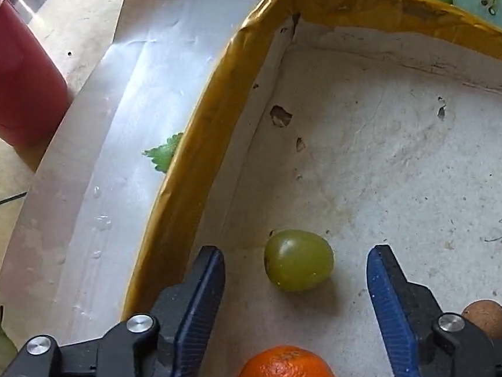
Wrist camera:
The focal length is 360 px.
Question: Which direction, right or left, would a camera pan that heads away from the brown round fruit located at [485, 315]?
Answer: left

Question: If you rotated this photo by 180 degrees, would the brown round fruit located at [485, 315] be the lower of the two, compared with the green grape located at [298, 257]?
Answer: no

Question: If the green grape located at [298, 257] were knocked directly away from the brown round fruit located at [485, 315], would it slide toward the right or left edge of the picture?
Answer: left

